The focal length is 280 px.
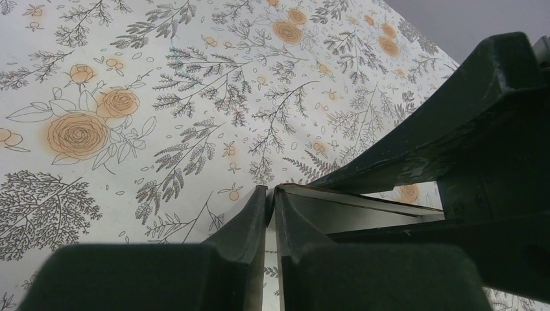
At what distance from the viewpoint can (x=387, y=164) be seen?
0.126 m

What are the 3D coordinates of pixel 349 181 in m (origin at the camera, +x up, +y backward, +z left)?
(-0.012, -0.146, -0.038)

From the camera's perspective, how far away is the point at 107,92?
232mm

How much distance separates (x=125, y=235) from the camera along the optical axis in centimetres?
19.4

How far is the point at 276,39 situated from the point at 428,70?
27.4cm

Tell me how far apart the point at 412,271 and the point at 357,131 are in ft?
1.017

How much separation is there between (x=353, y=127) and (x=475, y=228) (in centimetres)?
25.2

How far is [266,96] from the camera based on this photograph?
0.974 feet

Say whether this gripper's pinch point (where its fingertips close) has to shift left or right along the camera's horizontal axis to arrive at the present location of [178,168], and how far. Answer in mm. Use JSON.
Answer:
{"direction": "left", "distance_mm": 78}

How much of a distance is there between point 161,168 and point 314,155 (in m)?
0.148

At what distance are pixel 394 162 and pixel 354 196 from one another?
0.043m

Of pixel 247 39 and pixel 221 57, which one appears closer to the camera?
pixel 221 57

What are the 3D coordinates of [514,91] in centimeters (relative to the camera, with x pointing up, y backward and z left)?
(1.8, -7.6, -6.6)

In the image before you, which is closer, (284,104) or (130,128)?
(130,128)

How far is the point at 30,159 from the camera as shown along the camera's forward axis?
19.1 centimetres

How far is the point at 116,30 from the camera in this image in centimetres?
26.0

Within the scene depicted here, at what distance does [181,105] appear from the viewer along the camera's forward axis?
0.254m

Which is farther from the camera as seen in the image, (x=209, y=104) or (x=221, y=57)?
(x=221, y=57)

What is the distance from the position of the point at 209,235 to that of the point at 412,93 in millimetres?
353

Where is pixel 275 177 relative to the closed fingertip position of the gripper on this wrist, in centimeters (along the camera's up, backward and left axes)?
(0.0, -11.0, -0.2)

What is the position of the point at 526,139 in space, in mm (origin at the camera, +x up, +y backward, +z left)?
(6, -87, -79)

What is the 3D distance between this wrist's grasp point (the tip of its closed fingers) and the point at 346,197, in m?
0.044

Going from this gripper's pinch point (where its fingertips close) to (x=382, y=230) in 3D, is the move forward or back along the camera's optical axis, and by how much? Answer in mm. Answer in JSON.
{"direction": "back", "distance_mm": 27}

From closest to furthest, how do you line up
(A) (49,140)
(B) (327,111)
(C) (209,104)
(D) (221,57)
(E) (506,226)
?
(E) (506,226) < (A) (49,140) < (C) (209,104) < (D) (221,57) < (B) (327,111)

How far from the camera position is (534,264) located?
6.9 centimetres

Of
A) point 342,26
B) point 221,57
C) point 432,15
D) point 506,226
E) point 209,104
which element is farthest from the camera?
point 432,15

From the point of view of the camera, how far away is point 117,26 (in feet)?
0.862
